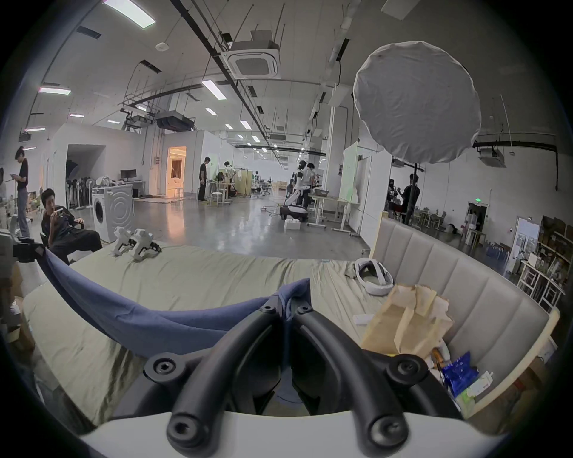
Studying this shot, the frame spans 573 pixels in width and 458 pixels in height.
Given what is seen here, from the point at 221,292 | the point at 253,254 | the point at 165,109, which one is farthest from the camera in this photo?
the point at 165,109

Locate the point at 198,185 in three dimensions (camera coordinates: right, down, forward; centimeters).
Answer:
(-367.3, -182.8, 637.9)

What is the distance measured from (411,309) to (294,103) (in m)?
7.706

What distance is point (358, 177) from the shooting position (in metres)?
3.824

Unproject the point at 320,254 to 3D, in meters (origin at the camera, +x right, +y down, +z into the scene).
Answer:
(0.505, 0.382, 2.511)

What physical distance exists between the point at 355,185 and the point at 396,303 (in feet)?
13.280

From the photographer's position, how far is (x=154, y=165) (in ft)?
18.190

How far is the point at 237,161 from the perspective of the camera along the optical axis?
22.841 feet

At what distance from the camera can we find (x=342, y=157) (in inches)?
216.08

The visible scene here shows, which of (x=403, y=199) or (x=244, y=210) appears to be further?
(x=244, y=210)

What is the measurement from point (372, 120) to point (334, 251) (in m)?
2.125

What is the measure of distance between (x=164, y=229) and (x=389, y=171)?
416.8cm

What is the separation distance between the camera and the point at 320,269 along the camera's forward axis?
1.006m

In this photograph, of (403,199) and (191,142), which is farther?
(191,142)

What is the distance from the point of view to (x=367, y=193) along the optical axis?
3.227 m

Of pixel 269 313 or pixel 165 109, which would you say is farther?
pixel 165 109

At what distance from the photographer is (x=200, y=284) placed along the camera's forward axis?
0.708 m

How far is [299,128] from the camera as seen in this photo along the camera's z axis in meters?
7.015

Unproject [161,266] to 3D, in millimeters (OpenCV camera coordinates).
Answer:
(-697, 206, 768)

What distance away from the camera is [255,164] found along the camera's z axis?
6891 mm

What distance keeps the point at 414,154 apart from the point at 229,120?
313.21 inches

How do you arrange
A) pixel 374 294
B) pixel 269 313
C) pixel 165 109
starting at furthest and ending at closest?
1. pixel 165 109
2. pixel 374 294
3. pixel 269 313

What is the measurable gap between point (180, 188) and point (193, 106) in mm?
3610
